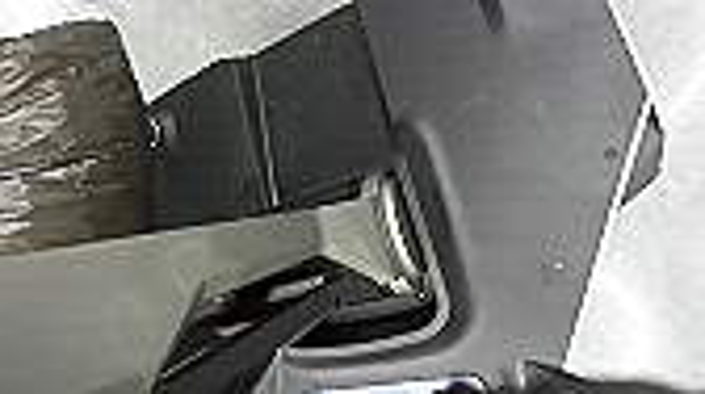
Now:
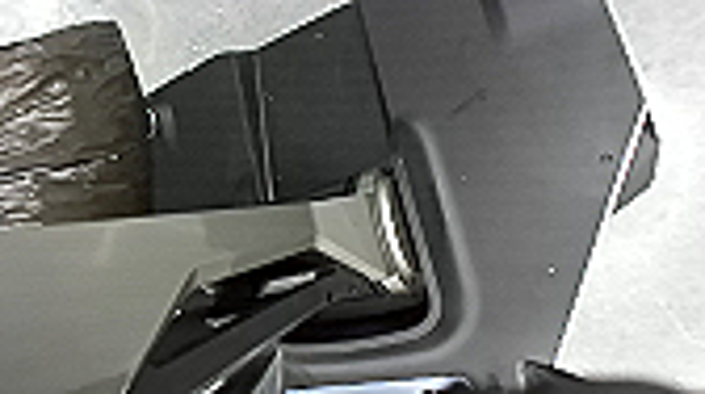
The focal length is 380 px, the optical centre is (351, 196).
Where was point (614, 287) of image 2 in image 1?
[624, 285]
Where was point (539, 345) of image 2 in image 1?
[544, 340]
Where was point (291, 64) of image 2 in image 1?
[289, 67]
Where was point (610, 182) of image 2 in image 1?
[611, 170]
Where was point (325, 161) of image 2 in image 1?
[323, 161]
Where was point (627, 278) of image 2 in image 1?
[637, 276]
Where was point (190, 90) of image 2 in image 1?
[191, 95]
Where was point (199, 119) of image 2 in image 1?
[199, 123]
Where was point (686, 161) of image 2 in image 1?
[692, 154]
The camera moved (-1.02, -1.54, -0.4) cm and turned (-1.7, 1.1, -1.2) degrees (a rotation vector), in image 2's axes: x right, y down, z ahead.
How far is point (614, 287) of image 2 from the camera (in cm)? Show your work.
Same point in image 1: (624, 285)
Lens distortion: small
With the camera's turn undone = (624, 285) rotated by (1.7, -1.1, 1.2) degrees = (610, 278)
Shift in y = 278 - 287 = -9 px, too small to triangulate
Depth by eye ≈ 59.5 cm
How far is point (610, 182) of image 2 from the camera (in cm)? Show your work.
Same point in image 1: (611, 170)
Lens distortion: small
With the camera's turn undone = (611, 170) rotated by (1.7, -1.1, 1.2) degrees = (602, 164)
Shift in y = 164 - 182 = -18 px
Pixels from centre = 164 - 196 = -32 px
Depth = (focal length * move down - pixels from centre * move ahead) / shift = (380 * (-1.54) - (-32) * (-0.4)) / (-18) = (-585.2 - 12.8) / (-18) = -598 / (-18) = 33.2 cm
